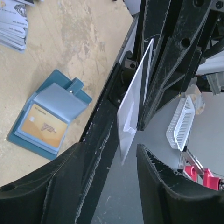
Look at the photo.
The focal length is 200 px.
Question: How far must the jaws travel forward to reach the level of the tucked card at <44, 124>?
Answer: 0.157 metres from the fingertips.

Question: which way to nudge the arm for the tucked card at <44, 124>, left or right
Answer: It's left for the tucked card at <44, 124>.

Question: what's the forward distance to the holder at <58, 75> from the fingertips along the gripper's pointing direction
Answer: The holder at <58, 75>: 0.225 metres.

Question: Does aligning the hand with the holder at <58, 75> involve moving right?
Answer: no

